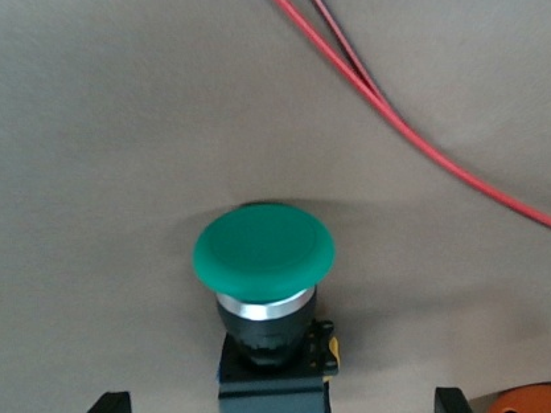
From the wrist camera view, how far is the green button at (263, 321) from the fingertips in cm? Round it. Leave out the unit.
Answer:
4
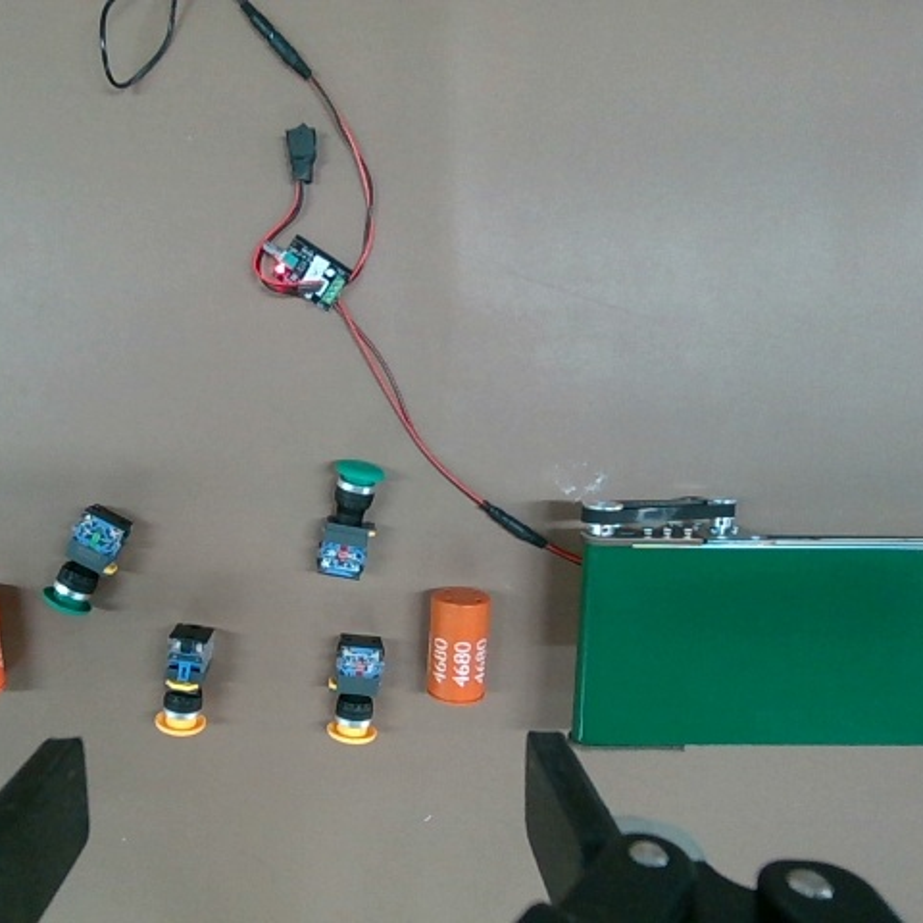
From the wrist camera view, how far is the yellow buttons at (185, 679) from the fingertips in cm? Round it. Leave out the unit.
Answer:
42
